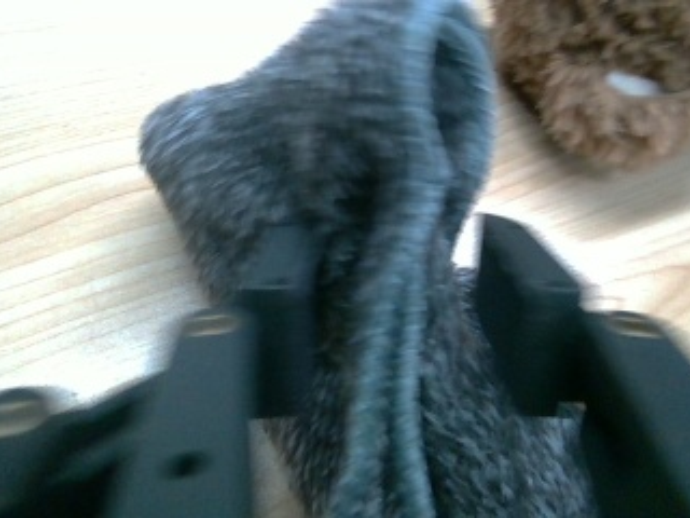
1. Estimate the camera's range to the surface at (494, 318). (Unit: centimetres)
Approximately 9.1 centimetres.
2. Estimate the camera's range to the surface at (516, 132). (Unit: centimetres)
Approximately 21.6 centimetres.
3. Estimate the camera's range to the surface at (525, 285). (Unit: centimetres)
Approximately 7.8 centimetres.
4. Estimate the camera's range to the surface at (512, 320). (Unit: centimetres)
Approximately 8.3 centimetres.
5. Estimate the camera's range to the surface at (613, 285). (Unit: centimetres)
Approximately 17.7 centimetres.
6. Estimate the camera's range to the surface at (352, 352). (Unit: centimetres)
Approximately 9.1 centimetres.
